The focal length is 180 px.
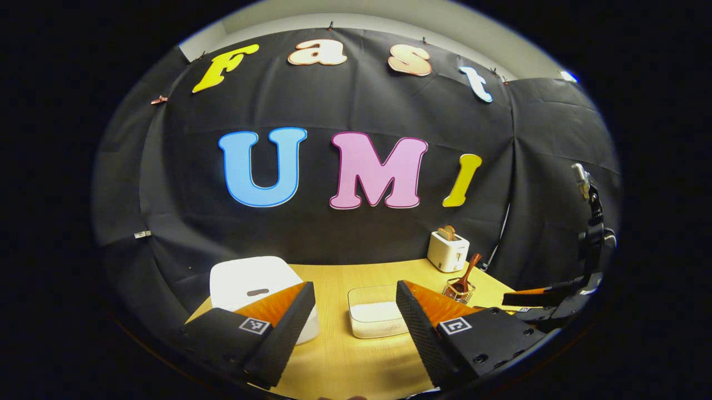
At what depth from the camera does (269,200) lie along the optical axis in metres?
0.609

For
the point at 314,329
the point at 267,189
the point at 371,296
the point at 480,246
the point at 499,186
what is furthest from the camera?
the point at 480,246

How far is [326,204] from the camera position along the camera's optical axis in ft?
2.171

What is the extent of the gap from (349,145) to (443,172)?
1.359 feet

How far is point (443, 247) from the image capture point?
73.3 cm

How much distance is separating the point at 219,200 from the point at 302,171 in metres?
0.381

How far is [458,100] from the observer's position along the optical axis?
0.571m

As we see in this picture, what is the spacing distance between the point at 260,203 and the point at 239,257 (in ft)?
1.191

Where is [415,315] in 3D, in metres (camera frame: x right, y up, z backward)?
(0.037, -0.078, -0.087)

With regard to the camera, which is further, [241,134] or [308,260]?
[308,260]

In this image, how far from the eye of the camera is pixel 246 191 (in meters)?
0.579

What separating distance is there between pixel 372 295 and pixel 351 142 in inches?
22.60

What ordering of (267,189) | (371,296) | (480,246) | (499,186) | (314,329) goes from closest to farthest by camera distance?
(314,329) < (371,296) < (267,189) < (499,186) < (480,246)

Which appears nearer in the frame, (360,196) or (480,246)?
(360,196)

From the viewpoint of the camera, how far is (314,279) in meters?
0.692

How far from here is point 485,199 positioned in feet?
2.425

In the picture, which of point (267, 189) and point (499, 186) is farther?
point (499, 186)

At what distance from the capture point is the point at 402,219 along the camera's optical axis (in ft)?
2.430

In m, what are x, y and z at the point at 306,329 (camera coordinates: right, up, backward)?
(-0.113, -0.325, -0.306)

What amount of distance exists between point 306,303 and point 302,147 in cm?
56.8

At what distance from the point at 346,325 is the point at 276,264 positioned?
30.9cm

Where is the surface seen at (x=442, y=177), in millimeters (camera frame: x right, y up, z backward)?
(371, 138, -691)

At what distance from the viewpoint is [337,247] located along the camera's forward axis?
0.751 metres
